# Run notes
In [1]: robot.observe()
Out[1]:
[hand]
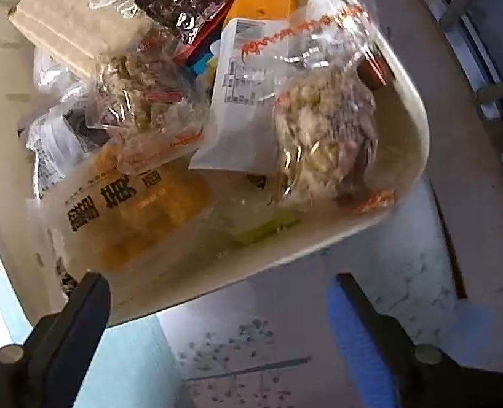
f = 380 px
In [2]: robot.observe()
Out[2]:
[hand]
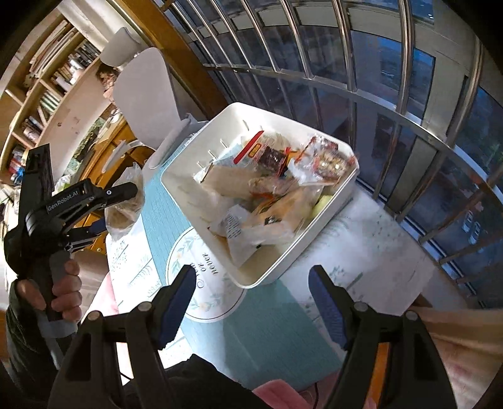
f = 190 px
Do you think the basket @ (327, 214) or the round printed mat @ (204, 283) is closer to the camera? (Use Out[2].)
the basket

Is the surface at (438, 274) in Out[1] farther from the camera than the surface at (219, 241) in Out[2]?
no

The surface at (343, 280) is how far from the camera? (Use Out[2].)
0.254 meters

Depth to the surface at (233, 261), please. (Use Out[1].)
0.177 meters

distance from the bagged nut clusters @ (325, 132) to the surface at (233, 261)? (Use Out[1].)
0.078 meters

